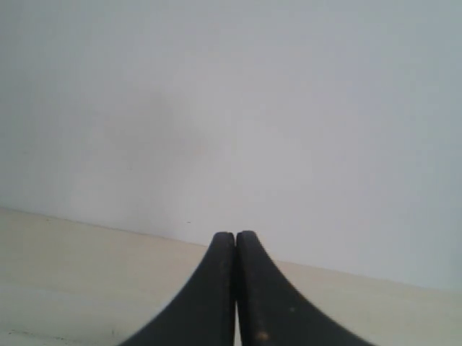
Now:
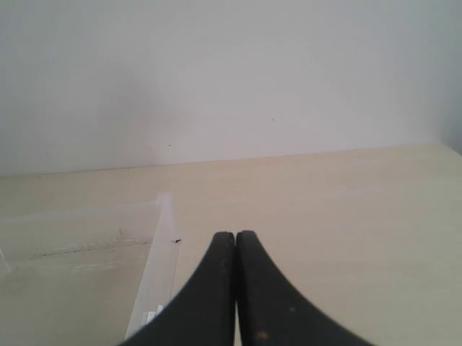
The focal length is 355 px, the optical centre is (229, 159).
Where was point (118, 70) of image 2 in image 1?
[159, 141]
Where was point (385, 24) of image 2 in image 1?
[444, 166]
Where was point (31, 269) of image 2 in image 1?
out of view
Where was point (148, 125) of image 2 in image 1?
[172, 199]
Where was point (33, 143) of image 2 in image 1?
[53, 187]
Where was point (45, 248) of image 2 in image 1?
[29, 324]
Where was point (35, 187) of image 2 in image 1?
[39, 234]
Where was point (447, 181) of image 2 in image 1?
out of view
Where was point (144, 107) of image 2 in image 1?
[174, 181]
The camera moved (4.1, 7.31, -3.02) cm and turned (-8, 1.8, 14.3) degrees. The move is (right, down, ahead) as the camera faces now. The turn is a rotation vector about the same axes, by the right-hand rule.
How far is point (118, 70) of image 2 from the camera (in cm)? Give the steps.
In image 1: (159, 141)
Lens distortion: small
Without the rotation = (159, 141) rotated by (8, -1.8, -14.3) degrees = (138, 111)
Parallax in y = 111 - 70 = 41 px
Pixels from centre = 111 - 159 = -48 px
Depth = (focal length * move down - pixels from centre * move ahead) / parallax = (355 * 7.31 - (-48) * (-3.02)) / 41 = (2595.05 - 144.96) / 41 = 2450.09 / 41 = 59.8 cm
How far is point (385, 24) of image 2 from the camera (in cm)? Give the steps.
In image 1: (444, 166)
Lens distortion: small
Without the rotation = (444, 166) rotated by (8, -1.8, -14.3) degrees = (422, 65)
Parallax in y = 65 - 24 = 41 px
Pixels from centre = 65 - 159 = -94 px
Depth = (focal length * move down - pixels from centre * move ahead) / parallax = (355 * 7.31 - (-94) * (-3.02)) / 41 = (2595.05 - 283.88) / 41 = 2311.17 / 41 = 56.4 cm
